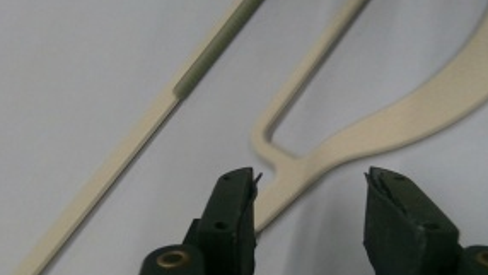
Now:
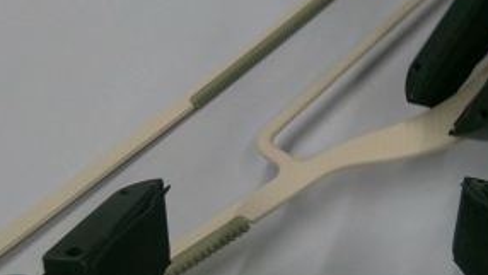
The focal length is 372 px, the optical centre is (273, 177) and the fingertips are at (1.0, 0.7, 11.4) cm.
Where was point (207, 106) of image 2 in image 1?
[190, 96]
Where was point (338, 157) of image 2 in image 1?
[331, 152]
